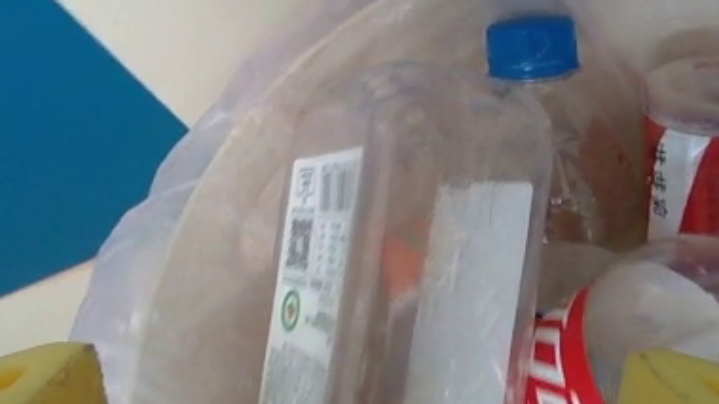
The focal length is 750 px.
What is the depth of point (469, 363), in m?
0.199
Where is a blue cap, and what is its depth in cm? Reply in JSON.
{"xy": [532, 48], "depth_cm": 24.4}
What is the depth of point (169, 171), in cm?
24.8
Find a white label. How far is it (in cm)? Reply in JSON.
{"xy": [317, 234], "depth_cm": 22.2}
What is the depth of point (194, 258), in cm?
24.0
